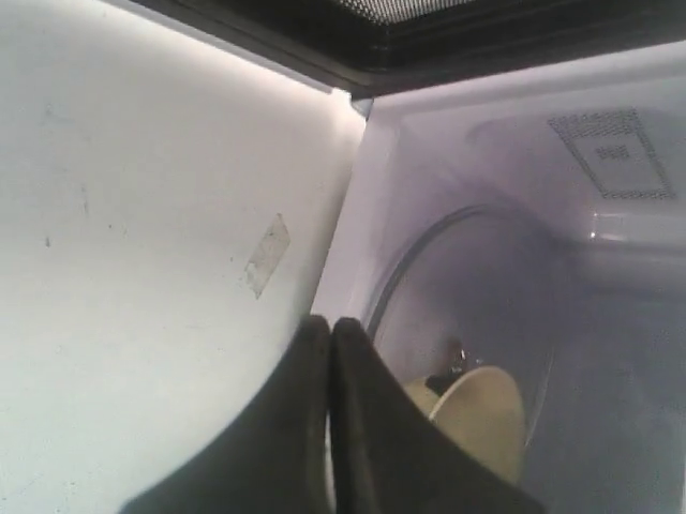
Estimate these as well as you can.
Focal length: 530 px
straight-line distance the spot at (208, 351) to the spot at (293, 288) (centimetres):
6.8
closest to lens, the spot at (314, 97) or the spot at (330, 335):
spot at (330, 335)
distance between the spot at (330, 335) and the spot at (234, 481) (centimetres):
5.4
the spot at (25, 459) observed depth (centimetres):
23.0
